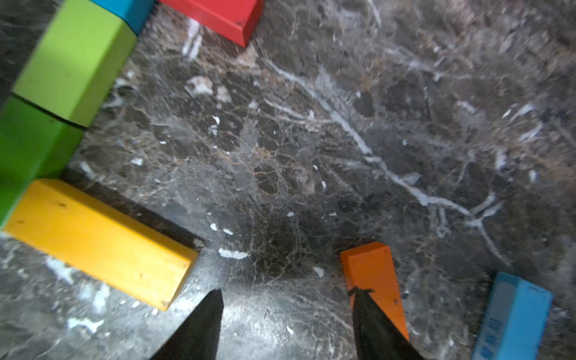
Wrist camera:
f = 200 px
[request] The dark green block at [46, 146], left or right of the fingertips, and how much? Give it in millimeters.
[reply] 127 left
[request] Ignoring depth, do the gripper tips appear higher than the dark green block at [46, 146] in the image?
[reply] no
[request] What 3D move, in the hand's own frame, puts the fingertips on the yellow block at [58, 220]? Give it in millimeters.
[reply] 120 left, 25 up and 24 forward
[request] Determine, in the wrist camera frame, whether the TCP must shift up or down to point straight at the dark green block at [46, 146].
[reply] up
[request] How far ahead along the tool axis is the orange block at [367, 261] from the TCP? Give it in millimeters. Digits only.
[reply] 30
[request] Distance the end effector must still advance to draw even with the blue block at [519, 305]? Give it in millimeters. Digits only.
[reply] 27
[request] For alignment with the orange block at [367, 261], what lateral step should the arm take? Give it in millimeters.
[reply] 50 right
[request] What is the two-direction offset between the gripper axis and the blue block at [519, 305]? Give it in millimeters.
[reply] 158 right and 41 down
